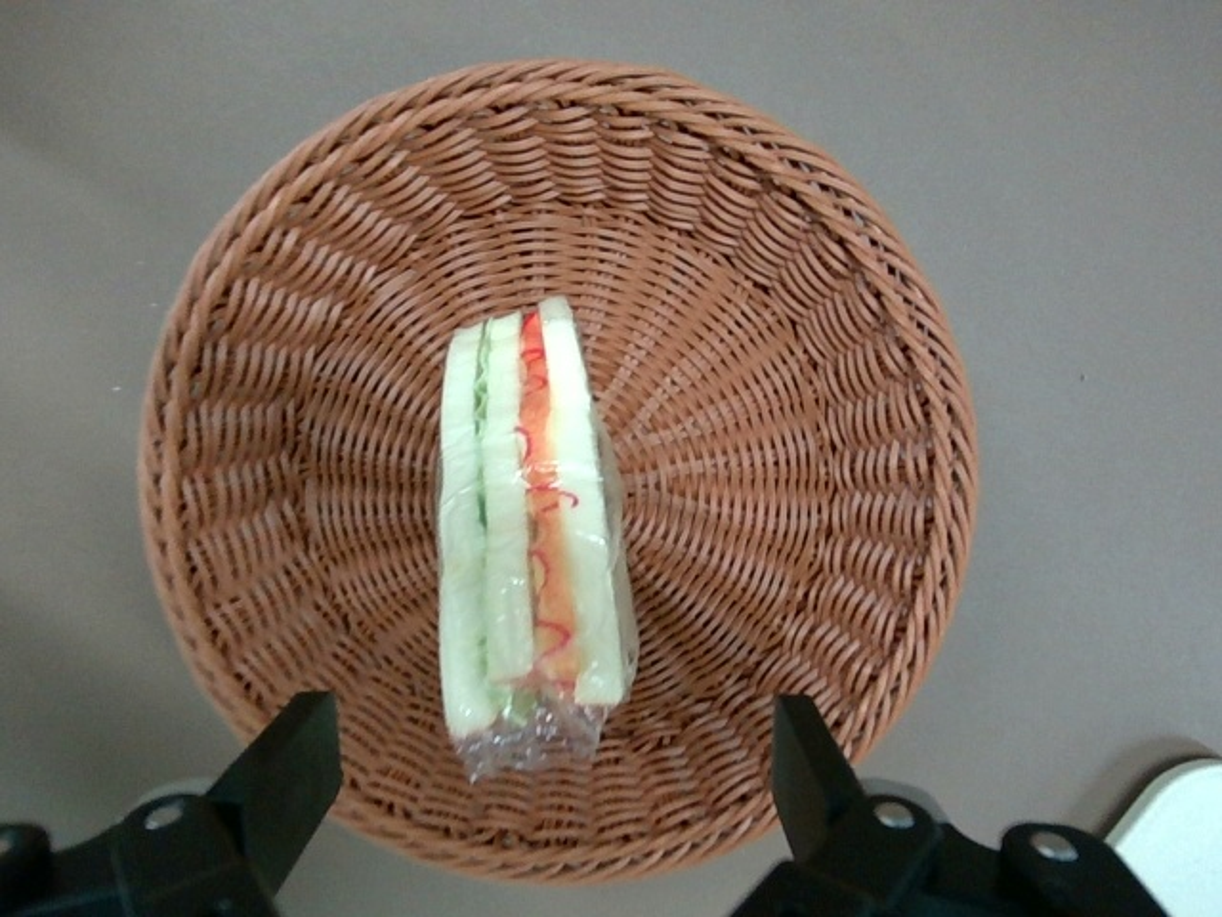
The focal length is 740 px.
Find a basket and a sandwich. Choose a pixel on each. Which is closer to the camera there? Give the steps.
Basket: pixel (802, 344), depth ≈ 29.3 cm
Sandwich: pixel (531, 526), depth ≈ 20.9 cm
Comparison: 20.9 < 29.3
Answer: sandwich
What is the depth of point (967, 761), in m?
0.33
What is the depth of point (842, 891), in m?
0.08
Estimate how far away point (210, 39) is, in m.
0.29
